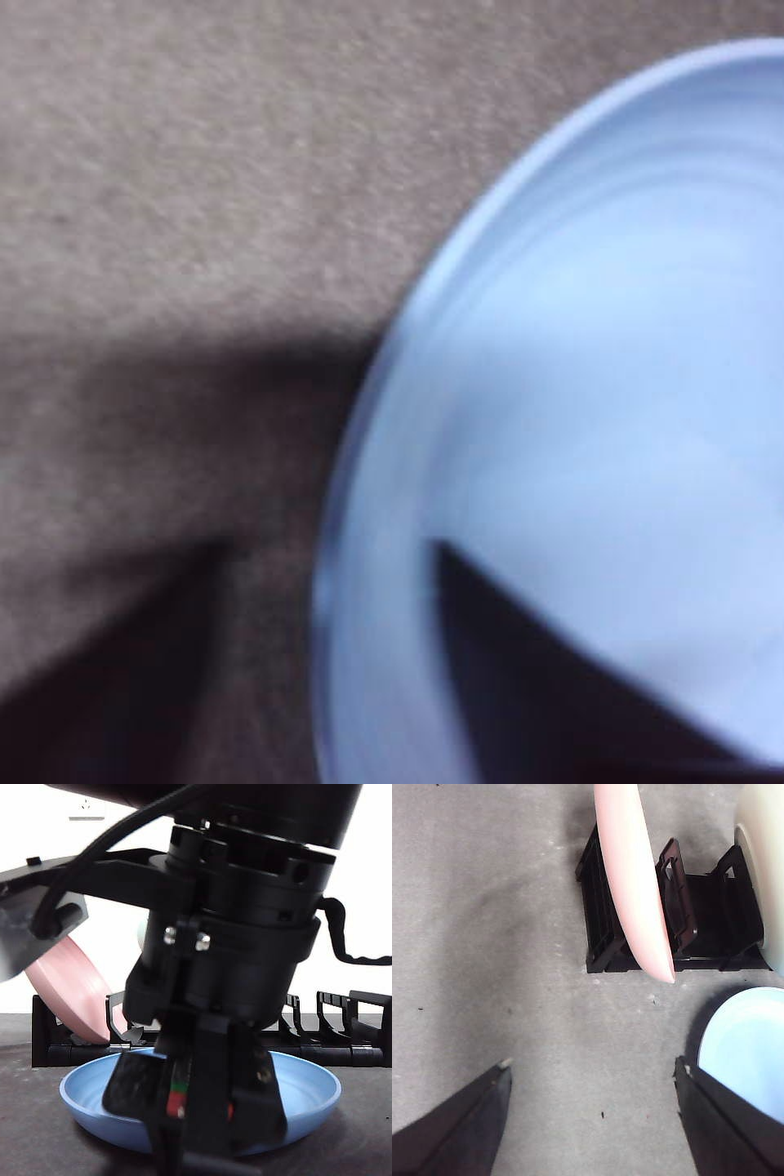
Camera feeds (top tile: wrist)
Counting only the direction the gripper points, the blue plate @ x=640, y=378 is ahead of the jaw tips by 4.5 cm.
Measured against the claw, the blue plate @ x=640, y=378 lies right.
